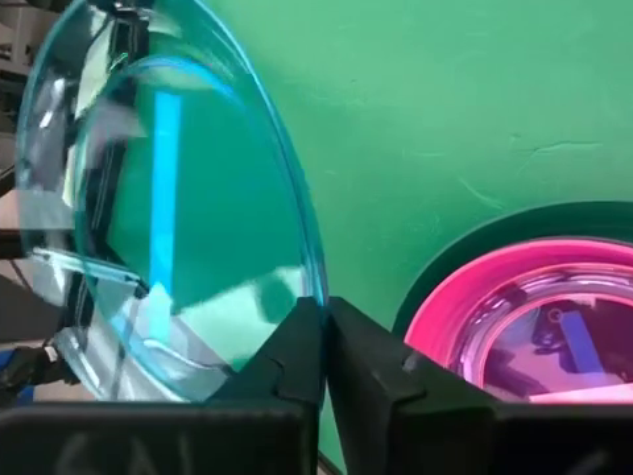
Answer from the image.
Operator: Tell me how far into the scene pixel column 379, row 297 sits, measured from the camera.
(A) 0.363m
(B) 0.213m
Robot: A
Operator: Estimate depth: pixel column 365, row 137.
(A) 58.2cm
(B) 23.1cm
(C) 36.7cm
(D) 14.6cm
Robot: C
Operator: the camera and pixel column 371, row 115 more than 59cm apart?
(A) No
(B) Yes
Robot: A
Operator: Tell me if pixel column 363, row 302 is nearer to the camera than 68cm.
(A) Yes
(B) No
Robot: A
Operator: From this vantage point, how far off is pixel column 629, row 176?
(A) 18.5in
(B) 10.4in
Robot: B
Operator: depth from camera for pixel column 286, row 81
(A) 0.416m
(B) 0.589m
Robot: A
